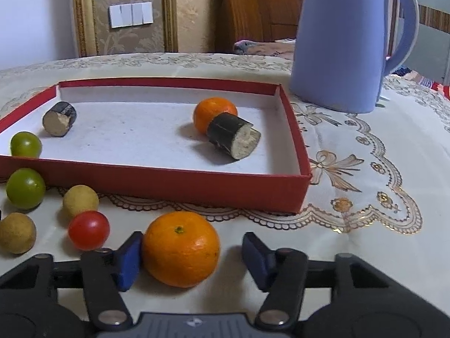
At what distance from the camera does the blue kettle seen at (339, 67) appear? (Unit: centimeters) 32.0
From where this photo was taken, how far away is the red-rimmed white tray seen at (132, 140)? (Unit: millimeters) 273
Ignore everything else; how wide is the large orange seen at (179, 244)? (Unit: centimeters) 3.6
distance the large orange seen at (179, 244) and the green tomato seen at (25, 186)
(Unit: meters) 0.138
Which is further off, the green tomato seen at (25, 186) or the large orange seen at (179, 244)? green tomato
